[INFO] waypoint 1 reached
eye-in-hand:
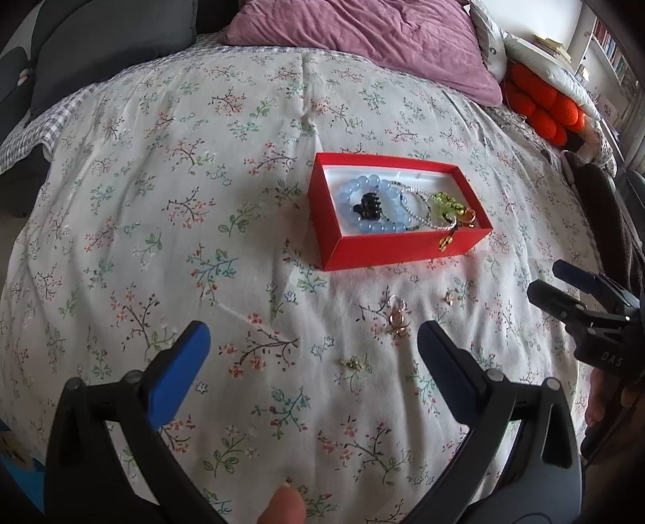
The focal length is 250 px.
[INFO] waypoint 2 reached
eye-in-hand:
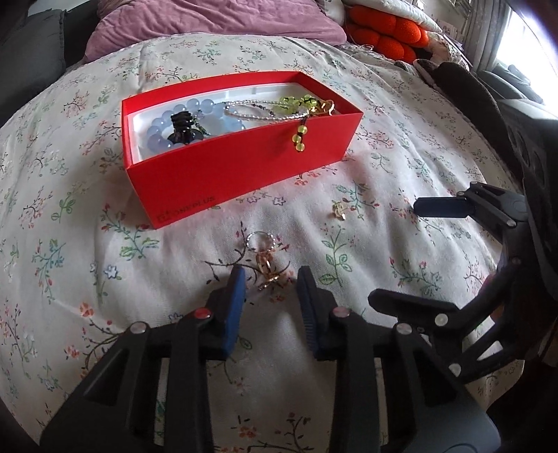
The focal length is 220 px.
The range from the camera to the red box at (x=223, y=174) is 126 mm.
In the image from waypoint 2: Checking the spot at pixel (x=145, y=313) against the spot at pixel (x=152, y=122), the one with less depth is the spot at pixel (x=145, y=313).
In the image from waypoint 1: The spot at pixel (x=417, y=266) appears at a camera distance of 234 mm.
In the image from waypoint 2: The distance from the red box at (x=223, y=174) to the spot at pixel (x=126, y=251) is 79 mm.
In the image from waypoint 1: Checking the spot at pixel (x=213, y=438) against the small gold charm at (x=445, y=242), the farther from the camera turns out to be the small gold charm at (x=445, y=242).
